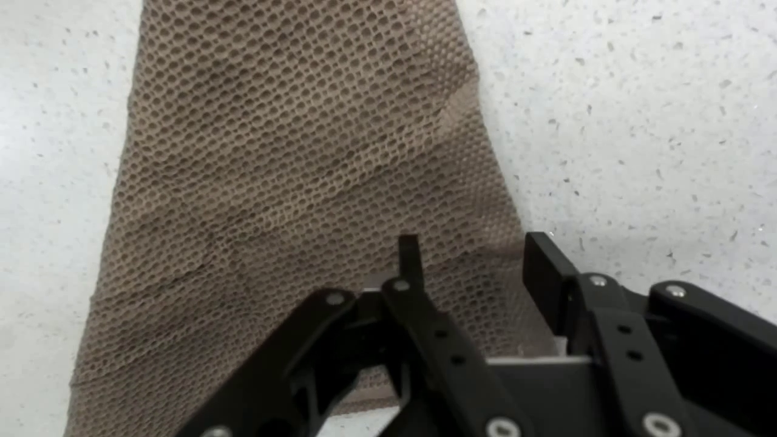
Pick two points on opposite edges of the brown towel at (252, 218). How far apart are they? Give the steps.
Physical size ≈ 19.2 cm
Opposite edges: (110, 218), (517, 218)
Apparent size = 517 - 110 = 407 px
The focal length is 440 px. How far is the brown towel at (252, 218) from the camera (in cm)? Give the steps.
Distance = focal length × physical size / apparent size = 440 × 19.2 / 407 = 20.8 cm
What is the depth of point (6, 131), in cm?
24.3
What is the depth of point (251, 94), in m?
0.19
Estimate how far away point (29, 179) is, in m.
0.25
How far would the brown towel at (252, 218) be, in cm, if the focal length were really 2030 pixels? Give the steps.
Distance = focal length × physical size / apparent size = 2030 × 19.2 / 407 = 95.8 cm
